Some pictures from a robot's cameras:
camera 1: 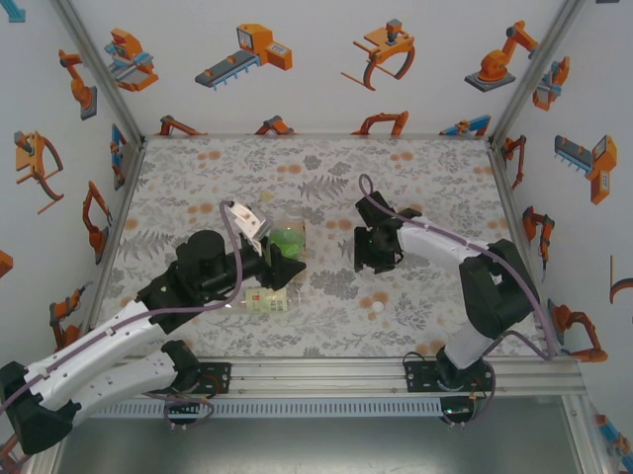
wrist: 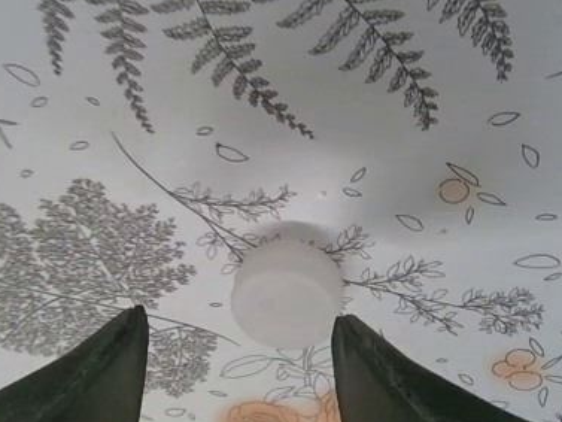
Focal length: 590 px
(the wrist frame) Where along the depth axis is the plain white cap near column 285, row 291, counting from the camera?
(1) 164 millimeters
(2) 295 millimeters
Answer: 1
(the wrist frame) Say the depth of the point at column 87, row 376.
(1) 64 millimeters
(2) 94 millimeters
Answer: 2
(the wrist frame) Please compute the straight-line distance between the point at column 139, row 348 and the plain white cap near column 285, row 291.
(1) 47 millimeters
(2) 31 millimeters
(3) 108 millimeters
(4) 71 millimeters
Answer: 1
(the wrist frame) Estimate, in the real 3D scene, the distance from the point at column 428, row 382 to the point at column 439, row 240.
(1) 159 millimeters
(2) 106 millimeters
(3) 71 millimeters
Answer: 3
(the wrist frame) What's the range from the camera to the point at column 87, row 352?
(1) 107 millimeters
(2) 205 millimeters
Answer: 1
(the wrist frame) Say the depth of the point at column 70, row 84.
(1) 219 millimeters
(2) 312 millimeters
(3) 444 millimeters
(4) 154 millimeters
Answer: 4
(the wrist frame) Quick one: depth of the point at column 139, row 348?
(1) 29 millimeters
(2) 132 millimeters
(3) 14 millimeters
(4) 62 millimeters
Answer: 2
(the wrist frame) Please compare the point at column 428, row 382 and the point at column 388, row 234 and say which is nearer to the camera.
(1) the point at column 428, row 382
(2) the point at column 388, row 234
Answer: 1
